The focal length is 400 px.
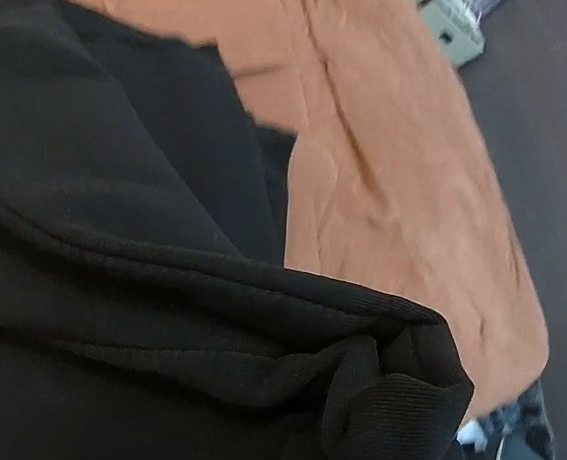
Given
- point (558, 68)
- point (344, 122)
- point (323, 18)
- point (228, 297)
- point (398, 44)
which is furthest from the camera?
point (558, 68)

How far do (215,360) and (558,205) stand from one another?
1470mm

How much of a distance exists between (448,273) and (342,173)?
0.551 ft

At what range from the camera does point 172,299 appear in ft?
0.42

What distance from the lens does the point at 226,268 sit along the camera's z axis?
118 millimetres

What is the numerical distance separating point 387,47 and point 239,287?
570mm

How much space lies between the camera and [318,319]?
11.5cm

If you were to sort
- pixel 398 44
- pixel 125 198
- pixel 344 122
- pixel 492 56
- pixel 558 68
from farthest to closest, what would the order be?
pixel 492 56, pixel 558 68, pixel 398 44, pixel 344 122, pixel 125 198

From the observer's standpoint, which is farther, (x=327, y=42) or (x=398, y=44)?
(x=398, y=44)

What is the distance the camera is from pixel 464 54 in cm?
146.1

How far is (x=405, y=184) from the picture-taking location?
0.42m

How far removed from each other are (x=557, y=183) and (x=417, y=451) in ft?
4.91

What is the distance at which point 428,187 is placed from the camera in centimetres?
46.0

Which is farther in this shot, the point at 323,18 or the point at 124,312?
the point at 323,18

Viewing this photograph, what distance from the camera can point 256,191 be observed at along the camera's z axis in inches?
9.68

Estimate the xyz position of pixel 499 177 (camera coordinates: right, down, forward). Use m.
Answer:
(0.811, -0.228, 1.383)

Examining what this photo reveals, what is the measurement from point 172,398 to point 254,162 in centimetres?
16.1

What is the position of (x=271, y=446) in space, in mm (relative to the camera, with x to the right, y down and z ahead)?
(-7, 71, 121)

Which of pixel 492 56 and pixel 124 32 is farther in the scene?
pixel 492 56

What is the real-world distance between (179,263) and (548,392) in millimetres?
1513

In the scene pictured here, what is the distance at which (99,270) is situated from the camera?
127mm

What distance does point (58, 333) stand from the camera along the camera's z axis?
5.11 inches

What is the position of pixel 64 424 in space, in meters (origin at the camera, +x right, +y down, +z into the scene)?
(-0.087, 0.067, 0.123)
